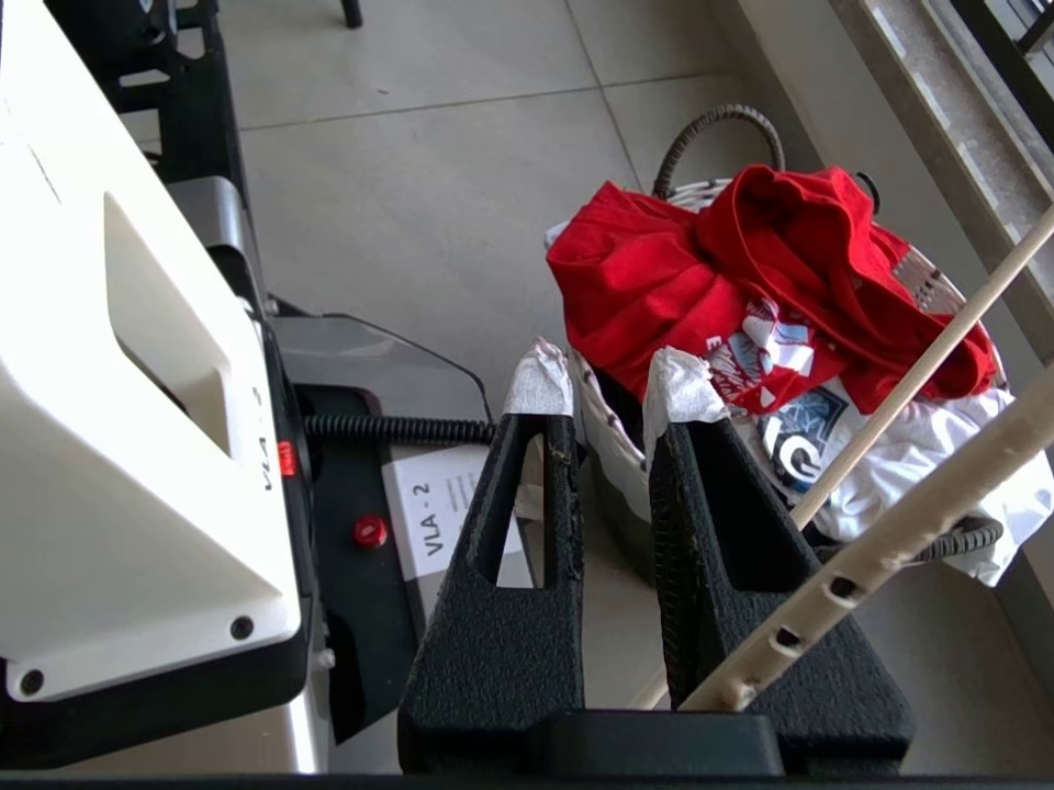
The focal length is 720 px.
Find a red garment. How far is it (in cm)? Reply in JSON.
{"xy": [664, 270], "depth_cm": 57.3}
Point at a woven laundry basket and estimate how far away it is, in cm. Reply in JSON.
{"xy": [620, 467], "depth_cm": 58.4}
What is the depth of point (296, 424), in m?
0.53
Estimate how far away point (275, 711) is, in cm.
36.0
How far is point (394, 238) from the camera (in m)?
1.02
